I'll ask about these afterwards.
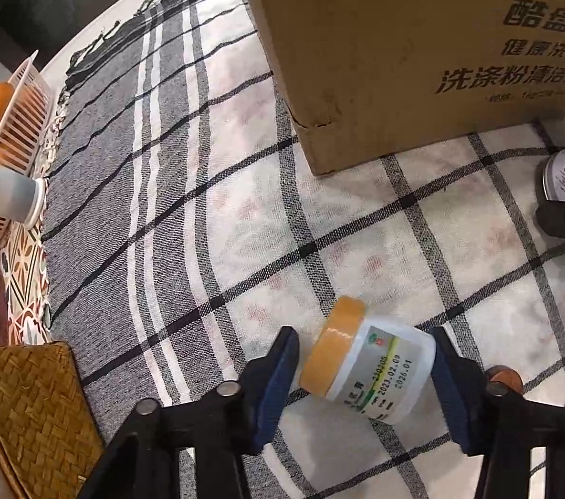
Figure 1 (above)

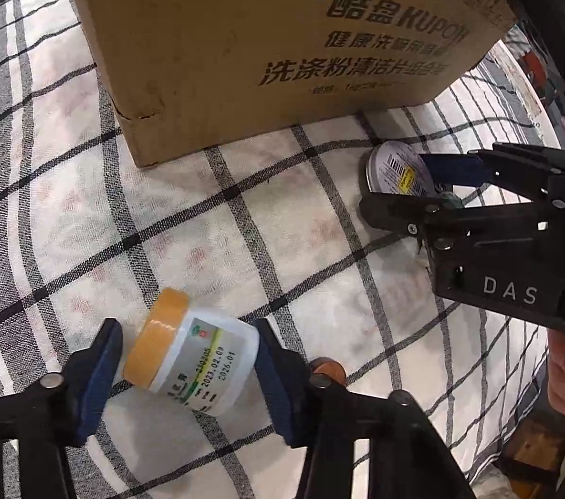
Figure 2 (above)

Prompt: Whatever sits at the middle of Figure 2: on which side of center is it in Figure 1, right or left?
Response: right

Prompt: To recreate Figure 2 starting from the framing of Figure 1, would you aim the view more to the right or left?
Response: right

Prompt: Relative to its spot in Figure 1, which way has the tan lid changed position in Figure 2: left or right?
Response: left

